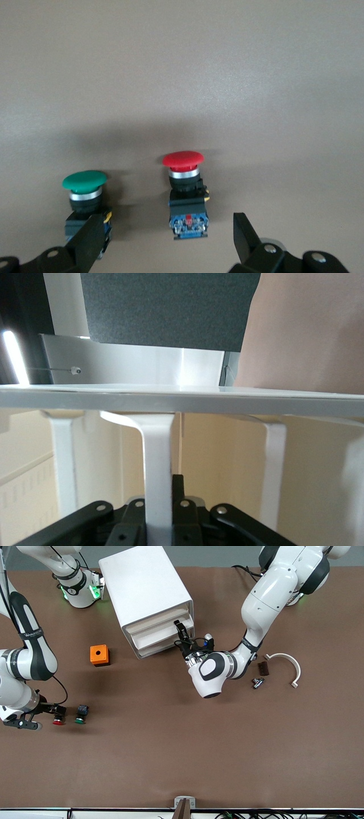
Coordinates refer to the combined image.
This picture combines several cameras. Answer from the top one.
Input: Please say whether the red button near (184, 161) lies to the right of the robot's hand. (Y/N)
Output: Y
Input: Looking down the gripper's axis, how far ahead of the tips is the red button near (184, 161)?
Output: Approximately 3.9 centimeters
